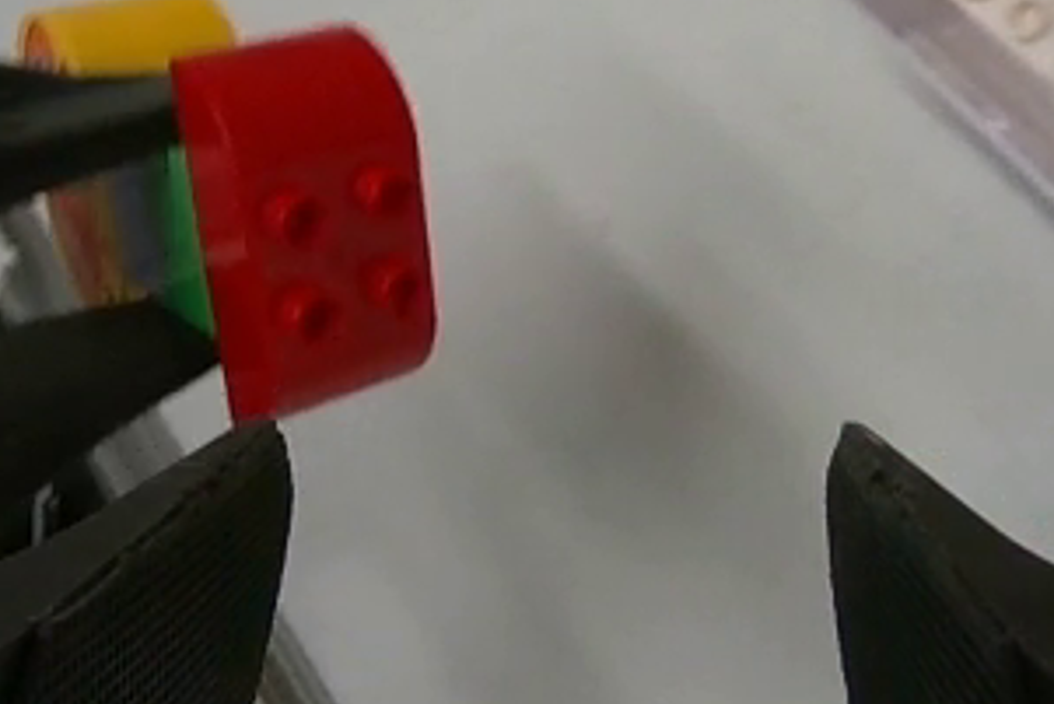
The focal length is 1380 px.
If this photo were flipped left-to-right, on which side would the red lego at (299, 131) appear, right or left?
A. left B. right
B. right
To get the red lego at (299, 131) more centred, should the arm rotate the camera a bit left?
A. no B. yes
B. yes
